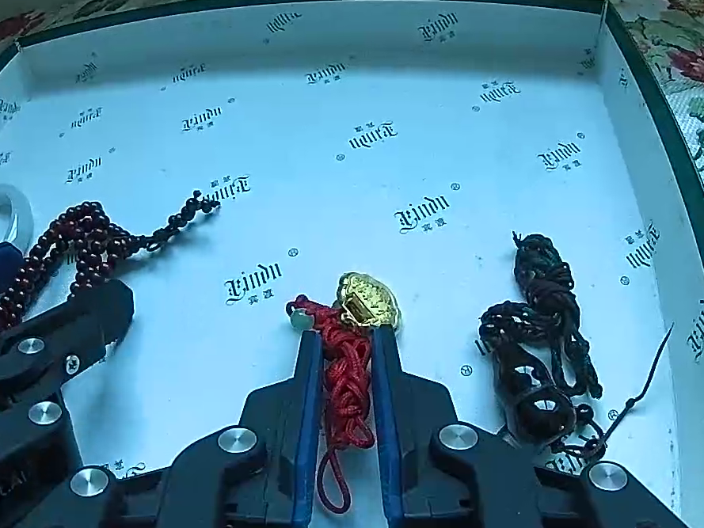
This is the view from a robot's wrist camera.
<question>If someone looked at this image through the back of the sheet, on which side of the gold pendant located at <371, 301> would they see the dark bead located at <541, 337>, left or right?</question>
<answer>left</answer>
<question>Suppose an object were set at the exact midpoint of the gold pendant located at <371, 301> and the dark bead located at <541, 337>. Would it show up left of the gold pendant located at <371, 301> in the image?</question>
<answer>no</answer>
